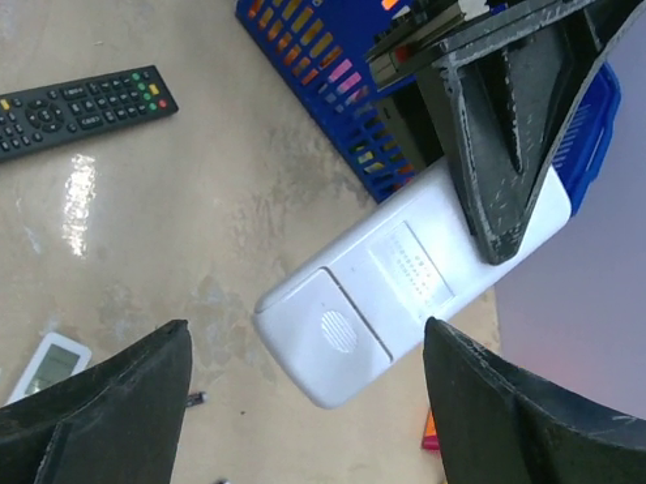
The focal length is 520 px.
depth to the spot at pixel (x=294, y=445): 47 centimetres
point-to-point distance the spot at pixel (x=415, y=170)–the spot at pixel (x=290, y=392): 31 centimetres
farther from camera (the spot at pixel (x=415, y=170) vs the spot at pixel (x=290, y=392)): the spot at pixel (x=290, y=392)
